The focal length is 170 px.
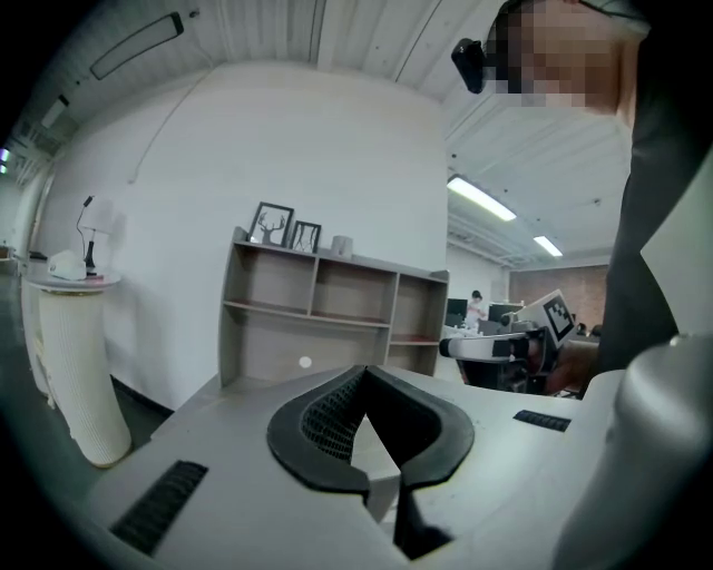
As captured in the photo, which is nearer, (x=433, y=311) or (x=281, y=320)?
(x=281, y=320)

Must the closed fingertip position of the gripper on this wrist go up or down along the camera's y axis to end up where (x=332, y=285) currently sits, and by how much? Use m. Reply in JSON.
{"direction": "up", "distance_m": 0.052}

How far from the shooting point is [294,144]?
2.195ft

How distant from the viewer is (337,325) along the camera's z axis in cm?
70.4

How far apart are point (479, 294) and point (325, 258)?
362.2 centimetres

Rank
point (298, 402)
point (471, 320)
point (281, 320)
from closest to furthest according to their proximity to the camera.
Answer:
point (298, 402), point (281, 320), point (471, 320)

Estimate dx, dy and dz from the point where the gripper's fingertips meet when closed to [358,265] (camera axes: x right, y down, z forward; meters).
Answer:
(-0.012, -0.126, 0.508)

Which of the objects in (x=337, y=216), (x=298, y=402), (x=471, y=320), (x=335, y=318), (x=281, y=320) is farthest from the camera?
(x=471, y=320)

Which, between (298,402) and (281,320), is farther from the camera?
(281,320)

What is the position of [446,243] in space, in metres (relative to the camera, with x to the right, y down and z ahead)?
(0.479, -0.232, 0.856)

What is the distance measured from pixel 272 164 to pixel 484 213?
10.478ft

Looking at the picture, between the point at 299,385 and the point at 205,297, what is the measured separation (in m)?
0.79

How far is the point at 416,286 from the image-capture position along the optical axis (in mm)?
798

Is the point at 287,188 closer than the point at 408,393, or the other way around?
the point at 408,393

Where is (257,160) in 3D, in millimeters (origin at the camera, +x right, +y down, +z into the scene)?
(-484, -596, 625)

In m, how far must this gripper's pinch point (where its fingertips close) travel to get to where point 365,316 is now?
0.63

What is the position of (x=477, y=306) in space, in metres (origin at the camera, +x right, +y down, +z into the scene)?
(2.595, 0.475, 3.252)

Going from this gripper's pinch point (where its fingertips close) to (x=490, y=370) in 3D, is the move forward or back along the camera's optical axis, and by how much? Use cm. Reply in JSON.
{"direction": "forward", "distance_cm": 6.8}

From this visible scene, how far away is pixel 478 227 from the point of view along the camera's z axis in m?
2.80

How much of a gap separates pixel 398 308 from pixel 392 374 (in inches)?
27.58

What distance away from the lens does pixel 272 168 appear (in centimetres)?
64.3

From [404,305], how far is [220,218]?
36.76 inches

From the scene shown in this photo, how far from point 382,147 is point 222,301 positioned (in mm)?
1061

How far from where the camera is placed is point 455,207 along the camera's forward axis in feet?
8.20

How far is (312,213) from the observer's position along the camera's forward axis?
0.69 meters

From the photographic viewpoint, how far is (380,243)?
760 mm

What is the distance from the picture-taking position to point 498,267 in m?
4.05
